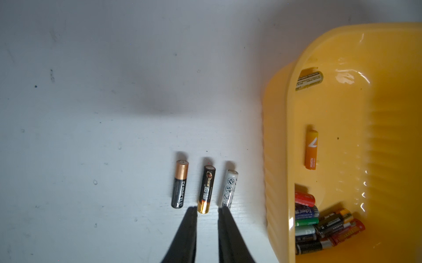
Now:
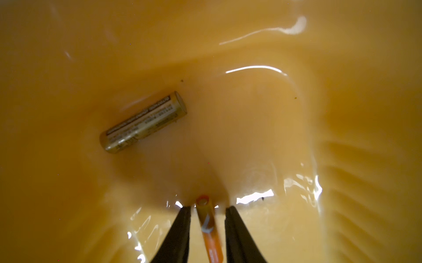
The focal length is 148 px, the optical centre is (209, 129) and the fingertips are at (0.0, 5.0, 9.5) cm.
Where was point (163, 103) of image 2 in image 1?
[315, 75]
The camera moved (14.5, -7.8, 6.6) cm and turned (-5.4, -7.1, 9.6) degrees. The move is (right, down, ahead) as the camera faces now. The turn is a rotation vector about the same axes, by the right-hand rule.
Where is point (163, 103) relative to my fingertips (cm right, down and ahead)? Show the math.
In image 1: (315, 75)
Lens distortion: small
With the camera's turn undone = (315, 75) rotated by (5.4, 7.1, -9.6) degrees = (338, 30)
Disparity in x = 338 - 163 = 175 px
Pixels from centre = 338 - 209 = 129 px
Depth = (focal length * move right - pixels from centre * move ahead) / disparity = (148 * 14.5 - 129 * 6.6) / 175 = (2146 - 851.4) / 175 = 1294.6 / 175 = 7.4 cm
Right of the camera = (x - centre x) * depth / focal length = (163 - 209) * 7.4 / 148 = -2.3 cm
Down from the camera = (y - centre y) * depth / focal length = (103 - 129) * 7.4 / 148 = -1.3 cm
Offset = (right, down, depth) - fingertips = (-2.3, -1.3, 7.4) - (0.0, 5.0, 9.5) = (-2.3, -6.3, -2.1) cm
Would closing now pinch that exact spot? no
